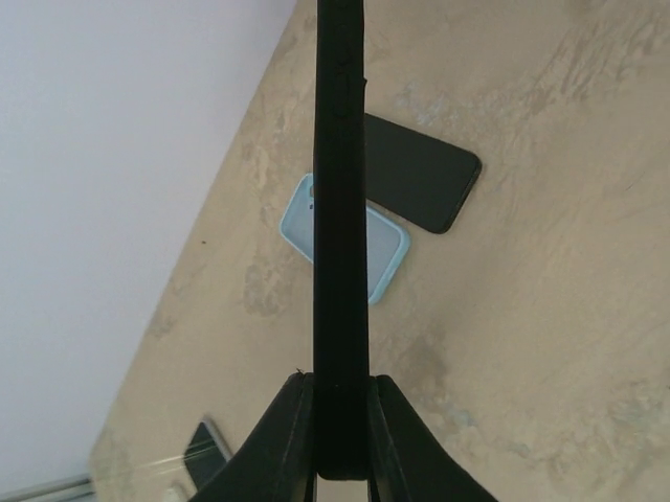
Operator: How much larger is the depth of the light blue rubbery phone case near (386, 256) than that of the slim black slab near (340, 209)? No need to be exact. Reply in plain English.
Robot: Seen from the camera, the light blue rubbery phone case near (386, 256) lies further off than the slim black slab near (340, 209) by about 0.27 m.
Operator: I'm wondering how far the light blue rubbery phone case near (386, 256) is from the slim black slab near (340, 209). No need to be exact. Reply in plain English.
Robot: The real-world distance between the slim black slab near (340, 209) and the light blue rubbery phone case near (386, 256) is approximately 0.27 m.
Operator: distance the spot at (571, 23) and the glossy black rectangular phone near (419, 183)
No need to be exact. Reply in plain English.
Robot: From the spot at (571, 23) to the glossy black rectangular phone near (419, 183) it is 0.16 m.
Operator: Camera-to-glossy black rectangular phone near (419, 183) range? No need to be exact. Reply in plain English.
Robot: In this image, the depth of the glossy black rectangular phone near (419, 183) is roughly 0.35 m.
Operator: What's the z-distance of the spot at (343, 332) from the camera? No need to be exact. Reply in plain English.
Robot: The spot at (343, 332) has a depth from the camera of 0.08 m.
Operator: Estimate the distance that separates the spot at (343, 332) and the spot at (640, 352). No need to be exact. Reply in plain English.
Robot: Going straight from the spot at (343, 332) to the spot at (640, 352) covers 0.24 m.
